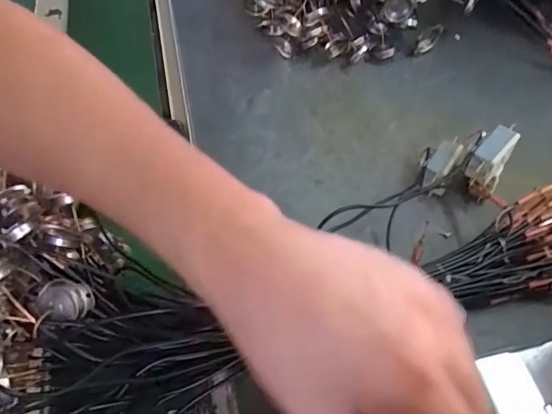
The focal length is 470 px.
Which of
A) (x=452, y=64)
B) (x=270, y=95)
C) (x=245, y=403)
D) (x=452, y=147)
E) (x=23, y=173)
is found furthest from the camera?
(x=452, y=64)

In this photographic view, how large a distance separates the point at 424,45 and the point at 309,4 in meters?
0.14

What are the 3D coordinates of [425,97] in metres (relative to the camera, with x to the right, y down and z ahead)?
(0.152, -0.112, 0.477)

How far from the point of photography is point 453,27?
52.1 cm

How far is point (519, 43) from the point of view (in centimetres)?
50.4

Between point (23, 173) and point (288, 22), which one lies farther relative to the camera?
point (288, 22)

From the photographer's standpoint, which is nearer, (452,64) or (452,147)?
(452,147)

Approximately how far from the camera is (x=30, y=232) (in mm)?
248

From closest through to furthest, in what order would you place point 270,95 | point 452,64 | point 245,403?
1. point 245,403
2. point 270,95
3. point 452,64

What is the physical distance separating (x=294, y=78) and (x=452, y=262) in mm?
259

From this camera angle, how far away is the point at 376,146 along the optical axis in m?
0.43

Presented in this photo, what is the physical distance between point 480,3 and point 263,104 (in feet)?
0.87

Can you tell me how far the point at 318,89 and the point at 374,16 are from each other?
0.397ft

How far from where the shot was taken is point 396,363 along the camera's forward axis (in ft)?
0.53

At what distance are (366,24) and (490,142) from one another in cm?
23.8

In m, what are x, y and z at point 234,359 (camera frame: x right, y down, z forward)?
(-0.025, 0.093, 0.283)

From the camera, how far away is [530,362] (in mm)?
235

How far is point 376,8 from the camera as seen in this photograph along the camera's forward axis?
517 millimetres

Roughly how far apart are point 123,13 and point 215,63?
0.61 m

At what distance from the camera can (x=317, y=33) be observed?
1.562ft

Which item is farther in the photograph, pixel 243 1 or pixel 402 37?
pixel 402 37

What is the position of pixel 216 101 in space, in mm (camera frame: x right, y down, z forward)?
(-60, -107, 470)

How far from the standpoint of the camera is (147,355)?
0.912 ft
